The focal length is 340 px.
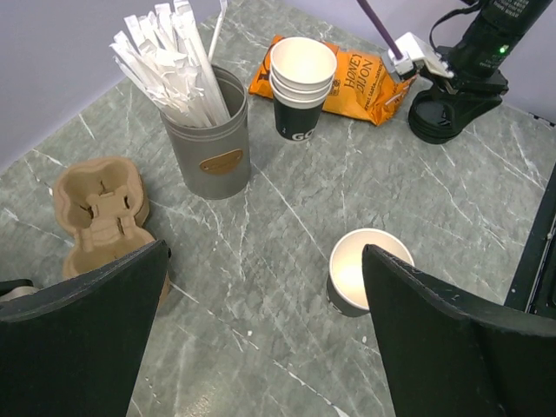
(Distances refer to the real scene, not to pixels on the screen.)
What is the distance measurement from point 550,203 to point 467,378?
0.60m

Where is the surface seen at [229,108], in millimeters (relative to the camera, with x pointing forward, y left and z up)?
(452, 63, 136)

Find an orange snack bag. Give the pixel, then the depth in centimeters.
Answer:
[365,78], 59.7 centimeters

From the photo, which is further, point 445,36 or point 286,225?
point 445,36

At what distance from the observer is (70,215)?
41.4 centimetres

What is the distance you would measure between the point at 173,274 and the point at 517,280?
1.549 feet

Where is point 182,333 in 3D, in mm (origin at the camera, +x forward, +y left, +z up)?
(417, 117, -151)

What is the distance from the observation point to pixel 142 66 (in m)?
0.34

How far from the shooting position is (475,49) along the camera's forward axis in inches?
15.72

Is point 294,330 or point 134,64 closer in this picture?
point 134,64

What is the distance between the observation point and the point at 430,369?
0.274 ft

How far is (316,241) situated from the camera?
481mm

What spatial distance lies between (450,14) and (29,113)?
25.63 inches

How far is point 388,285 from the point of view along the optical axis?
4.48 inches

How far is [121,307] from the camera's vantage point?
0.11m

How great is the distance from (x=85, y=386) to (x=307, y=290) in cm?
37.6

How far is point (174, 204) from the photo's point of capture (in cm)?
50.0

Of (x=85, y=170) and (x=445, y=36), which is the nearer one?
(x=85, y=170)
